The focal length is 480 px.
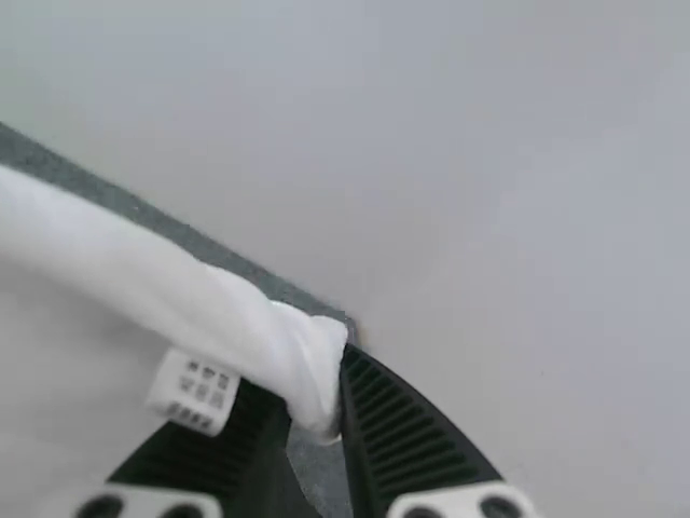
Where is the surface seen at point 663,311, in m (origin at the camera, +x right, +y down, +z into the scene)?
(0.323, 0.054, 0.513)

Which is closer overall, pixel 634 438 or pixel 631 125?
pixel 634 438

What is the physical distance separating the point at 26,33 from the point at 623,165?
646mm

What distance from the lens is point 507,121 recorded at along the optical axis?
0.596 m

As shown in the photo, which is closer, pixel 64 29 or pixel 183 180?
pixel 64 29

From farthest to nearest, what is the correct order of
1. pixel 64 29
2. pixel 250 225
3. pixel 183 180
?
pixel 250 225, pixel 183 180, pixel 64 29

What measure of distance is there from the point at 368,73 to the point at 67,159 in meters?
0.353

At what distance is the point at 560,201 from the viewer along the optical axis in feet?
2.025

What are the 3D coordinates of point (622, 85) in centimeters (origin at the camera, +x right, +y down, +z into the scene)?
(31.5, -20.5, 57.6)

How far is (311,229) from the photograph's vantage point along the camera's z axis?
69.0cm

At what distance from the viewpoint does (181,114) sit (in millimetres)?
538

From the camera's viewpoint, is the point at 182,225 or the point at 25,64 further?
the point at 182,225

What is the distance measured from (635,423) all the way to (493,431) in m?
0.162

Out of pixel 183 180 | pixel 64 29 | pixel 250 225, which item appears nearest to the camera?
pixel 64 29

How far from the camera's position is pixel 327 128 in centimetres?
57.5

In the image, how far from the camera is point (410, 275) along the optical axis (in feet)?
2.502

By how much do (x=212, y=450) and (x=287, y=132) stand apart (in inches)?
20.47

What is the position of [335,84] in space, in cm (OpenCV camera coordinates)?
(-2.2, -19.2, 53.5)

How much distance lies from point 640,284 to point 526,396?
182mm

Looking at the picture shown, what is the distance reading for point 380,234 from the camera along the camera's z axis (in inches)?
28.16

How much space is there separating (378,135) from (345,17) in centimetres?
14.3

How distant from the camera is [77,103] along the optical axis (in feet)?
1.678

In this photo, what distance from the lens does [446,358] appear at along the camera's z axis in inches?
26.32
